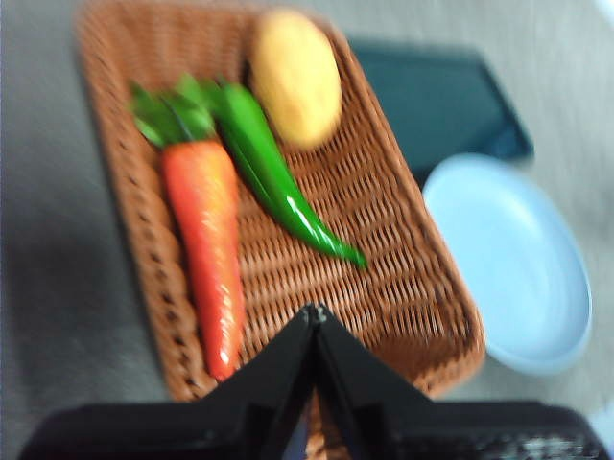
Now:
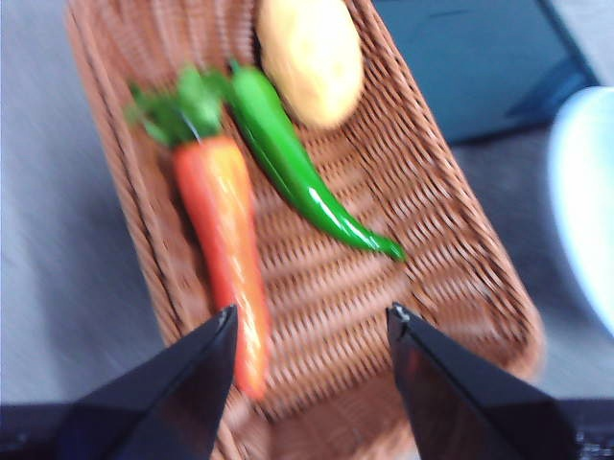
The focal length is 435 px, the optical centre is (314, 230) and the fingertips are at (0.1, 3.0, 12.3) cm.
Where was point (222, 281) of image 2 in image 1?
[203, 271]
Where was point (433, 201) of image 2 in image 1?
[394, 216]
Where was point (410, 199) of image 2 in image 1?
[374, 213]
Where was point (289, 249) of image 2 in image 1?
[262, 250]
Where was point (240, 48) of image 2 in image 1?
[228, 71]
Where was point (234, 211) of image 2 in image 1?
[220, 208]
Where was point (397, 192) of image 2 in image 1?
[363, 206]
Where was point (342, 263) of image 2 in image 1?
[310, 266]
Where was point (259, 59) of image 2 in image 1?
[247, 82]
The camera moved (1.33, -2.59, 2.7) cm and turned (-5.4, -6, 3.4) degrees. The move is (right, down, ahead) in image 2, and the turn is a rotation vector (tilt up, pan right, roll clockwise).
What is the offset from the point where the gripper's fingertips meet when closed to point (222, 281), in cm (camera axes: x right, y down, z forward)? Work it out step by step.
In image 1: (203, 271)
Lens distortion: small
Without the rotation = (203, 271) rotated by (5.4, 6, -3.4) degrees = (252, 234)
Shift in y = 234 - 281 = -47 px
Pixels from centre = 234 - 230 = 4 px
Depth = (focal length * move down - pixels from centre * move ahead) / shift = (435 * (-2.59) - 4 * 2.7) / (-47) = (-1126.65 - 10.8) / (-47) = -1137.45 / (-47) = 24.2 cm
Right of the camera = (x - centre x) * depth / focal length = (222 - 314) * 24.2 / 435 = -5.1 cm
Down from the camera = (y - centre y) * depth / focal length = (281 - 230) * 24.2 / 435 = 2.8 cm
From the fingertips = (right, down, depth) - fingertips = (-5.1, 2.8, 24.2) - (0.1, 3.0, 12.3) = (-5.2, -0.2, 11.9) cm
Is that point where the fingertips would close? no
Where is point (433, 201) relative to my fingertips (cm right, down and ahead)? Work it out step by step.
In image 1: (394, 216)
Lens distortion: small
Without the rotation = (394, 216) rotated by (5.4, 6, -3.4) degrees = (441, 168)
Shift in y = 168 - 201 = -33 px
Pixels from centre = 168 - 230 = -62 px
Depth = (focal length * move down - pixels from centre * move ahead) / shift = (435 * (-2.59) - (-62) * 2.7) / (-33) = (-1126.65 - (-167.4)) / (-33) = -959.25 / (-33) = 29.1 cm
Right of the camera = (x - centre x) * depth / focal length = (433 - 314) * 29.1 / 435 = 8.0 cm
Down from the camera = (y - centre y) * depth / focal length = (201 - 230) * 29.1 / 435 = -1.9 cm
From the fingertips = (right, down, depth) - fingertips = (8.0, -1.9, 29.1) - (0.1, 3.0, 12.3) = (7.9, -4.9, 16.8) cm
Is that point where the fingertips would close? no
